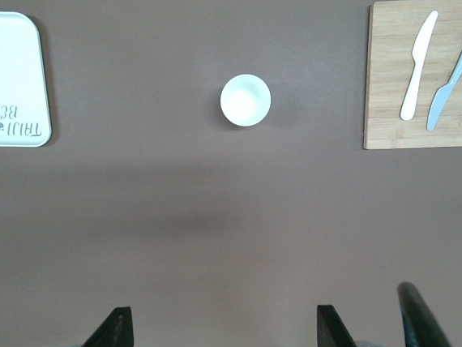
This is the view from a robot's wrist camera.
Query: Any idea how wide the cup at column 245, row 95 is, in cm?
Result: 7.7 cm
